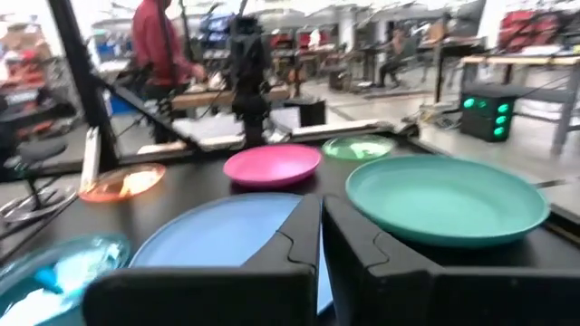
Depth aside, aligning with the blue plate at (x=227, y=237) needs a move of ten centimetres to the left and eighteen centimetres down.
Along the tool axis, the blue plate at (x=227, y=237) sits beyond the tool tip by twenty-five centimetres.
